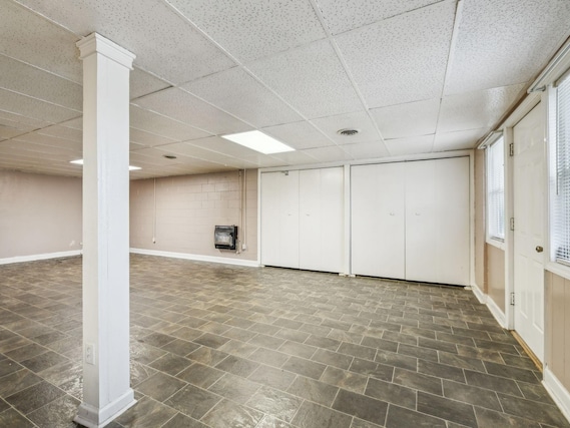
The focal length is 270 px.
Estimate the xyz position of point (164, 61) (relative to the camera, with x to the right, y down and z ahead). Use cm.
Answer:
(-89, -113, 195)

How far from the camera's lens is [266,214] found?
678 cm

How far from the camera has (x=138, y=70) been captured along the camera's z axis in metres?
2.07

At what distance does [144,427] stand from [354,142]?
420 centimetres

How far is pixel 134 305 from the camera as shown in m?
3.83

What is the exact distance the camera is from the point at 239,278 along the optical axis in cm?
559

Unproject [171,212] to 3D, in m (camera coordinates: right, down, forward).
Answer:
(-3.50, -0.03, 8.14)

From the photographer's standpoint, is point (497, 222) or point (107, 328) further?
point (497, 222)

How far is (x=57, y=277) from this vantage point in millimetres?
5403

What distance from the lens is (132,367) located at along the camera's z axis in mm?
2259

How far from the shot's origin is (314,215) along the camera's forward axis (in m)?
6.27

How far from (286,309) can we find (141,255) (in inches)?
259

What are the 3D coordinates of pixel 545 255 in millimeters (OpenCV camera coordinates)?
(2003, 316, 2187)

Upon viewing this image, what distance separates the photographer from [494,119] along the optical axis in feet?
11.0

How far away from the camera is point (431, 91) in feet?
8.40

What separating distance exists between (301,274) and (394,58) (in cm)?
475

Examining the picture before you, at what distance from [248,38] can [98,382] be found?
2.33 metres

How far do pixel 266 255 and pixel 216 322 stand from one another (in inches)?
140

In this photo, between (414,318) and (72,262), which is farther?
(72,262)

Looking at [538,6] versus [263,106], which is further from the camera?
[263,106]

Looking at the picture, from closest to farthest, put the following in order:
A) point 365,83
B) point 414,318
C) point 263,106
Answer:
point 365,83 → point 263,106 → point 414,318

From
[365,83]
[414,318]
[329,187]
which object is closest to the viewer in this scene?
[365,83]

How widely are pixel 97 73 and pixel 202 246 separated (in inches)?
250
